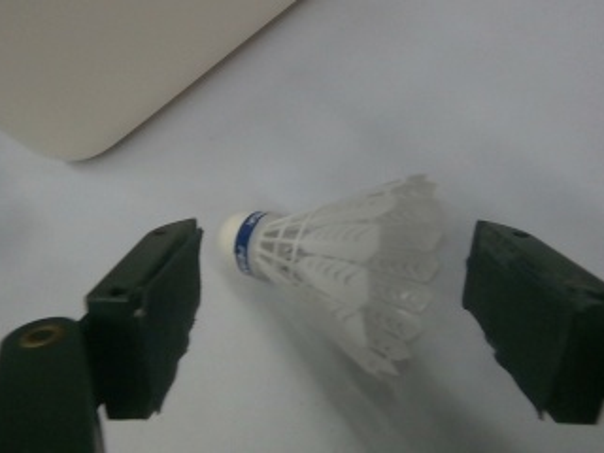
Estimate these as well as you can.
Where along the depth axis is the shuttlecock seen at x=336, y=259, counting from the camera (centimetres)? About 12.1 cm from the camera.
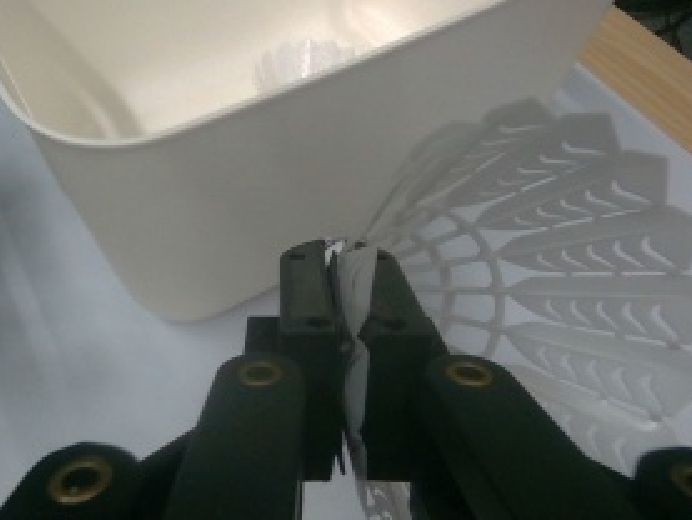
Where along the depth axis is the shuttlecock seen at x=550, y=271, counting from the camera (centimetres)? About 16.4 cm from the camera.
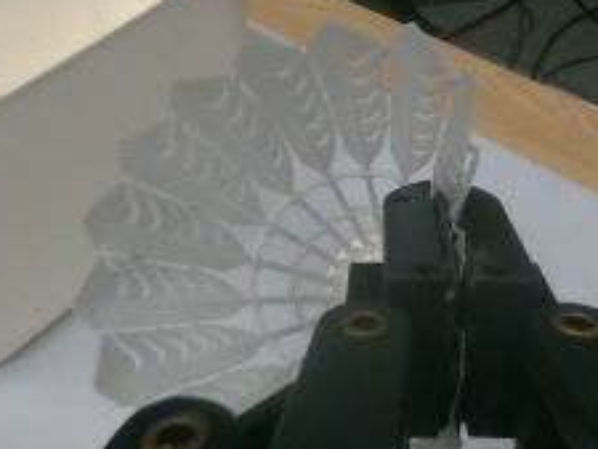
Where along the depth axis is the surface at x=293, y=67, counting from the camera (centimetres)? About 15.6 cm from the camera.
